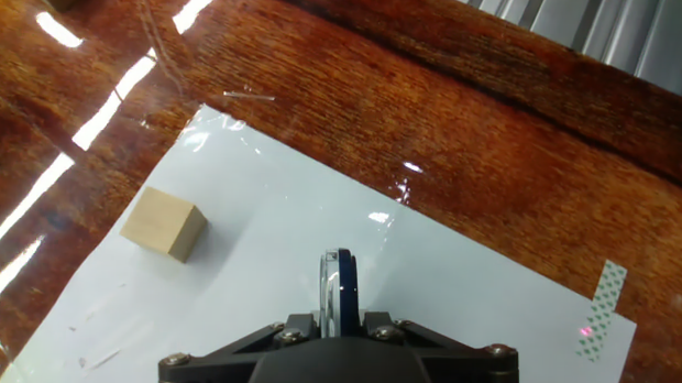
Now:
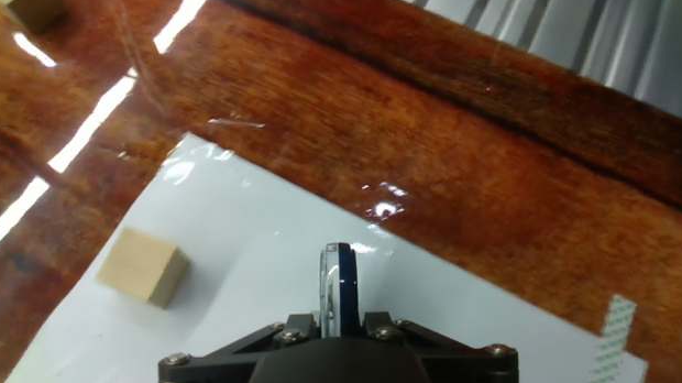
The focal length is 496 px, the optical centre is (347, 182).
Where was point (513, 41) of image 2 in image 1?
[514, 20]
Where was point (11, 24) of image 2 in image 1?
[38, 2]
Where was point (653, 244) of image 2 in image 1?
[645, 214]
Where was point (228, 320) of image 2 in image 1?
[240, 277]
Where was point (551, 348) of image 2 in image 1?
[542, 308]
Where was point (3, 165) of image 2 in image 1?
[35, 132]
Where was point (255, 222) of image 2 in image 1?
[266, 188]
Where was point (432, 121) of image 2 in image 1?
[435, 96]
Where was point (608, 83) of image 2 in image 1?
[607, 61]
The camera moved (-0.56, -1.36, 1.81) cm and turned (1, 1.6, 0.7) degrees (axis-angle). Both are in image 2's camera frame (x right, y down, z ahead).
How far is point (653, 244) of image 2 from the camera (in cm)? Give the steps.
In image 1: (645, 214)
Lens distortion: small
Corrected for the turn = (645, 214) rotated by (-1, -1.6, -0.7) degrees = (627, 219)
Disparity in x = 627 - 653 = -26 px
Pixels from centre = 627 - 347 = 280 px
Depth = (focal length * move right - pixels from centre * move ahead) / disparity = (496 * (-0.56) - 280 * 1.81) / (-26) = (-277.76 - 506.8) / (-26) = -784.56 / (-26) = 30.2 cm
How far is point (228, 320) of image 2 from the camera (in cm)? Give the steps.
In image 1: (240, 277)
Lens distortion: small
Corrected for the turn = (240, 277) rotated by (-1, -1.6, -0.7) degrees = (226, 288)
Disparity in y = 288 - 320 = -32 px
Pixels from centre = 288 - 182 = 106 px
Depth = (focal length * move down - pixels from centre * move ahead) / disparity = (496 * (-1.36) - 106 * 1.81) / (-32) = (-674.56 - 191.86) / (-32) = -866.42 / (-32) = 27.1 cm
